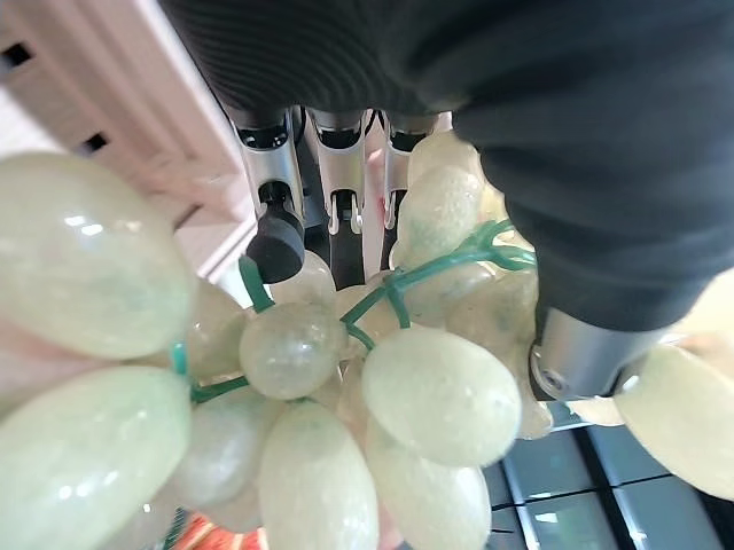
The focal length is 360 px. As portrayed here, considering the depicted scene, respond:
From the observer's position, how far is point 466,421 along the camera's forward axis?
8.0 centimetres

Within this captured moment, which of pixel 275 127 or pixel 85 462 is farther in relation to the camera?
pixel 275 127

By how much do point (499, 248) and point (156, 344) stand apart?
3.43 inches

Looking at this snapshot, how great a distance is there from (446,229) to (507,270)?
0.022 m

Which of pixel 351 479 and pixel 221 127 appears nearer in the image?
pixel 351 479

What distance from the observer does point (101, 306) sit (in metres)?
0.066

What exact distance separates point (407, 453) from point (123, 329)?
0.066 meters

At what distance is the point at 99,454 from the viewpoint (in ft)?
0.218

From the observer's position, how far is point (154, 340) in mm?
76

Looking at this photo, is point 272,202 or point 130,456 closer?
point 130,456

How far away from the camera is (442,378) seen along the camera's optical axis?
8.1cm

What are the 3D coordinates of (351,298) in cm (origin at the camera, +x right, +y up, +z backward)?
(-0.7, 0.0, -11.1)

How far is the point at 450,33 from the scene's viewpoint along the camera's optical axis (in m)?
0.045

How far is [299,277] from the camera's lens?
4.23 inches

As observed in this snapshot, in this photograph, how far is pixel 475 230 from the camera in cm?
10.1

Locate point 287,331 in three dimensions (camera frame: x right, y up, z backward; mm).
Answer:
(-20, -8, -82)

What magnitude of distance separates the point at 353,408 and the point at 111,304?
0.057m

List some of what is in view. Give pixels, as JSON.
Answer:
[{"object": "grapes", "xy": [437, 395]}]
